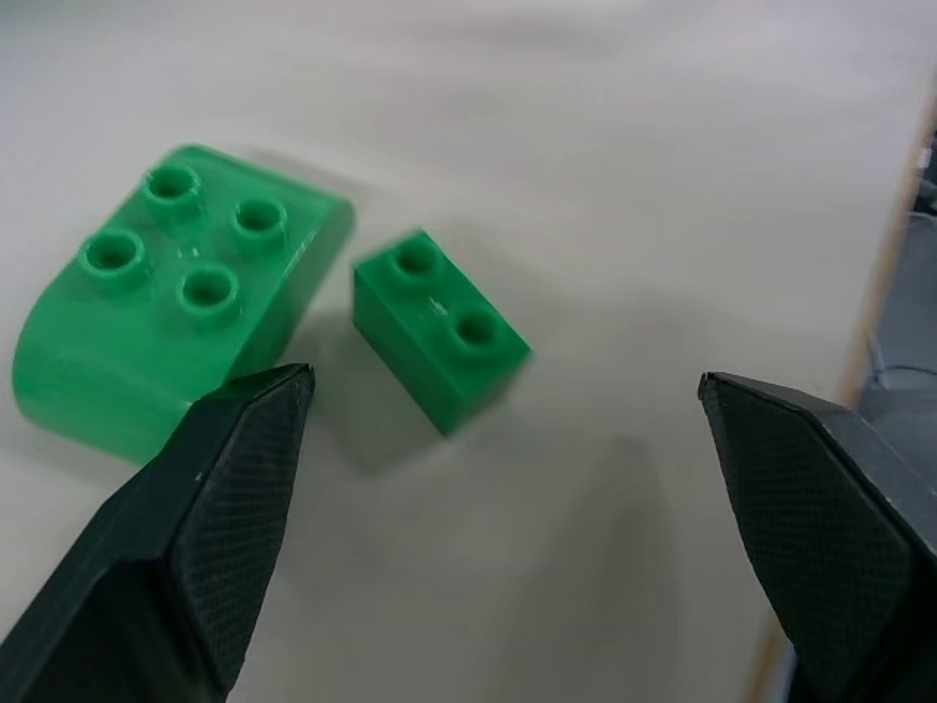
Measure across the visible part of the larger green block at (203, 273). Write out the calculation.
Real span ~ 5.7 cm
Opposite edges: (68, 435), (283, 178)
Apparent span = sqrt((283 - 68)**2 + (435 - 178)**2) = 335 px
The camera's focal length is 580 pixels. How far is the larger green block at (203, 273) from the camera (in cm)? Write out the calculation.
Depth = focal length * real span / apparent span = 580 * 5.7 / 335 = 9.9 cm
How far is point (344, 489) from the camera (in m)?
0.098
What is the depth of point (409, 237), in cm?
10.2
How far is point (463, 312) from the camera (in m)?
0.098
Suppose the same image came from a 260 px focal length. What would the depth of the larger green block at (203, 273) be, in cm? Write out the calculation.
Depth = focal length * real span / apparent span = 260 * 5.7 / 335 = 4.4 cm
